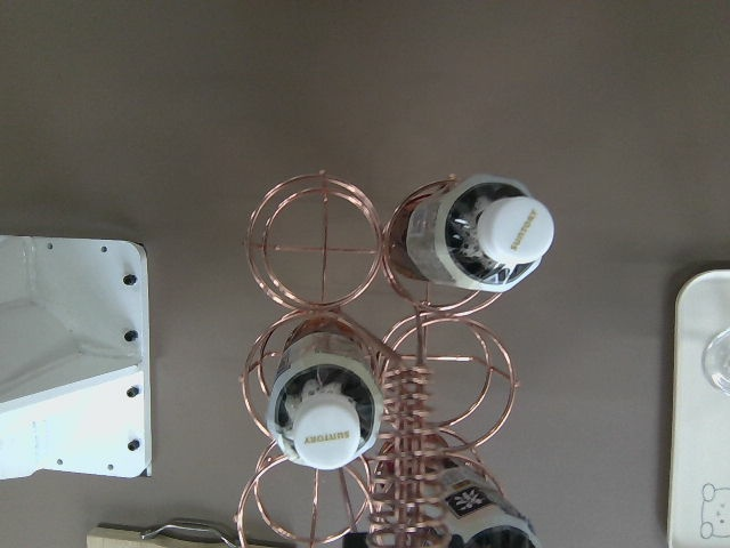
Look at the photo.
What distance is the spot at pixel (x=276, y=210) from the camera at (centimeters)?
roughly 52.6 cm
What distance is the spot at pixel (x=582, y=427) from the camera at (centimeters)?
roughly 53.2 cm
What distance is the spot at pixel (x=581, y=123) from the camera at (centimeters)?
roughly 49.7 cm
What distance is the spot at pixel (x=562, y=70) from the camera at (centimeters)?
roughly 49.3 cm
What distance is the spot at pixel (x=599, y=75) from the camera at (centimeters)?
roughly 49.1 cm
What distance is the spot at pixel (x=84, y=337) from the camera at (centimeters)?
roughly 54.8 cm
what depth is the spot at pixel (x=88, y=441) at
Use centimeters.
roughly 56.2 cm
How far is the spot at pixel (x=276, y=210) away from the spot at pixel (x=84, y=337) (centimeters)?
roughly 24.0 cm
